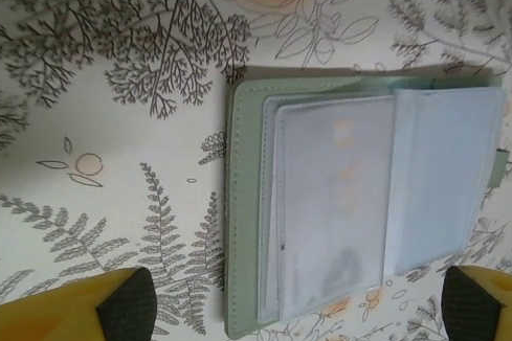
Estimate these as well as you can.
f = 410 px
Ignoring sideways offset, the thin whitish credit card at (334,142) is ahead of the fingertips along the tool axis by 7.5 centimeters.
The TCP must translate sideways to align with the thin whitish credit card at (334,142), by 1.5 centimeters right.
